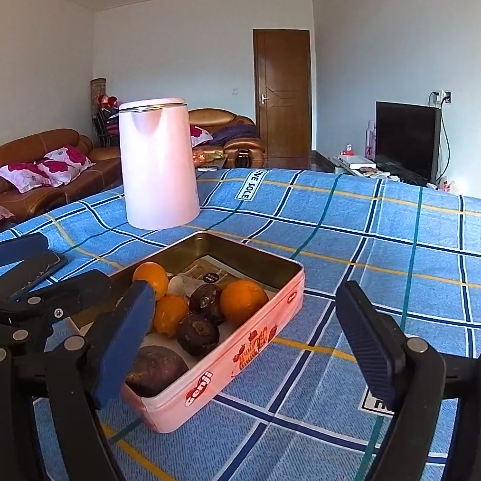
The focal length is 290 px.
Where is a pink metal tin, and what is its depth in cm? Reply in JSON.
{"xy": [240, 350], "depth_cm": 20.5}
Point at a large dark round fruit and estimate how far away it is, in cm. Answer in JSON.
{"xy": [155, 371], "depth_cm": 15.9}
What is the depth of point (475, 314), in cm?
22.7
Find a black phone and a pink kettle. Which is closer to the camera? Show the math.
Black phone: at (39, 271), depth: about 32.8 cm
Pink kettle: at (160, 165), depth: about 45.4 cm
Depths: 32.8 < 45.4
Answer: black phone
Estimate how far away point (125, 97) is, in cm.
403.7
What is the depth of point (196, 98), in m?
4.132
